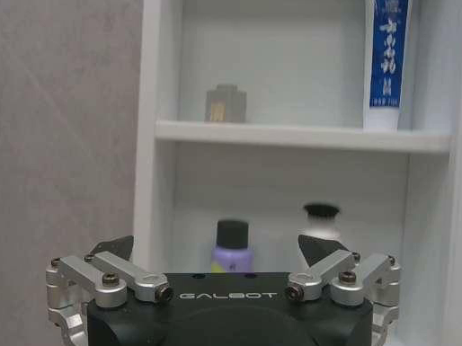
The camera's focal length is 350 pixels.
Q1. In this picture, how far from the camera is the white bottle at pixel x=321, y=214?
A1. Depth: 34.2 cm.

Q2. dist the purple bottle at pixel x=231, y=252 to the grey box-shaped bottle at pixel x=226, y=102?
A2. Straight line: 15.7 cm.

Q3. Need depth of the black cap at pixel x=231, y=232 from the camera.
A3. 36.6 cm, roughly.

